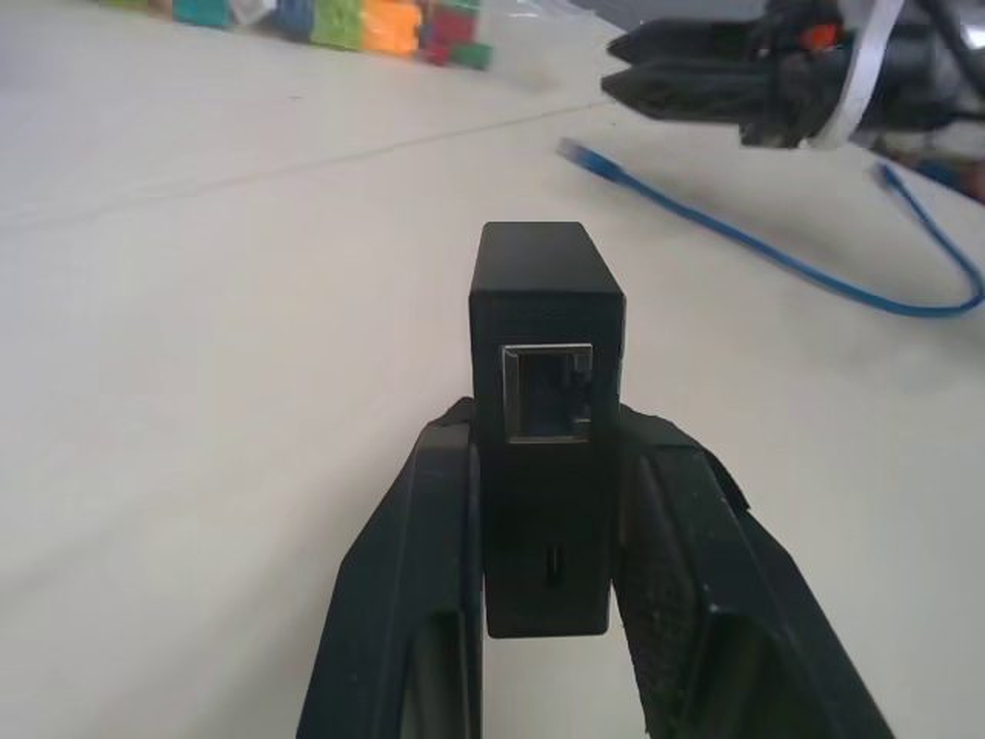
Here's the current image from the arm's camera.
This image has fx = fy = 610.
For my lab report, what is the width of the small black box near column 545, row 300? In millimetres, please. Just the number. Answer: 18
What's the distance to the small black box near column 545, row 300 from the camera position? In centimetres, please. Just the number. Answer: 7.7
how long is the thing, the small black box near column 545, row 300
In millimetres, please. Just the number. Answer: 68
